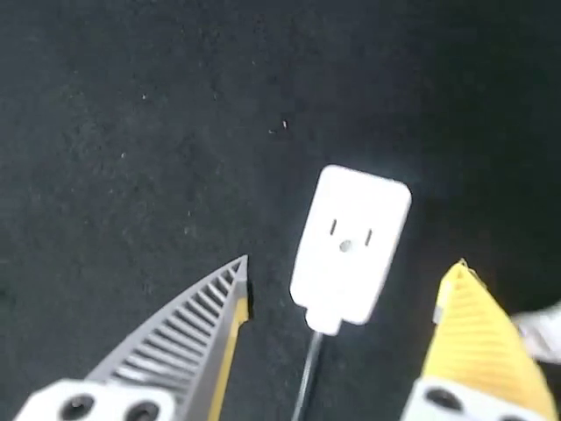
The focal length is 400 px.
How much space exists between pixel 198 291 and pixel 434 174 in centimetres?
10.1

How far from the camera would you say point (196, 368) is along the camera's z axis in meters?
0.084

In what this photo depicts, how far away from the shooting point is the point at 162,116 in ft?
0.579

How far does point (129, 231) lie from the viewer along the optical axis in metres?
0.179

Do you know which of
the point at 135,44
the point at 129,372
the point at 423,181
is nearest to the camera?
the point at 129,372

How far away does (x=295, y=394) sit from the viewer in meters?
0.163

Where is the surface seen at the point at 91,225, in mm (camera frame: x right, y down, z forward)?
(-82, 9, 183)

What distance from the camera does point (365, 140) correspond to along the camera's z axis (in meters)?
0.159

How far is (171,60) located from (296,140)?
2.63 inches

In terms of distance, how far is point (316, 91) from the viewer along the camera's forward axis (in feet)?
0.534

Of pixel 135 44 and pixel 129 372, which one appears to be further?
pixel 135 44

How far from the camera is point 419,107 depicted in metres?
0.155

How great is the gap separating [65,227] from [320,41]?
5.54 inches

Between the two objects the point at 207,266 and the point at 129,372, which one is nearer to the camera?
the point at 129,372

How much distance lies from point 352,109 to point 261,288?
0.269 ft

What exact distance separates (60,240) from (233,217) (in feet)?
0.278

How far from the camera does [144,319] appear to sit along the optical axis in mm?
177

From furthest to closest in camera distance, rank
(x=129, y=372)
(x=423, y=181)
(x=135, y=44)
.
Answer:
1. (x=135, y=44)
2. (x=423, y=181)
3. (x=129, y=372)

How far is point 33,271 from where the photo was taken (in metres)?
0.189

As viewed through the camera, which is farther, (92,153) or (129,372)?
(92,153)

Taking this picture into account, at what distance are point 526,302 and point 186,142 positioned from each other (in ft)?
0.485

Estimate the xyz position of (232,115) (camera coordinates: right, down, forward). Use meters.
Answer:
(-0.016, -0.039, 0.170)

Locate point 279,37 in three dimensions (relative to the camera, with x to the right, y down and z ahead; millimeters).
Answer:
(3, -70, 166)
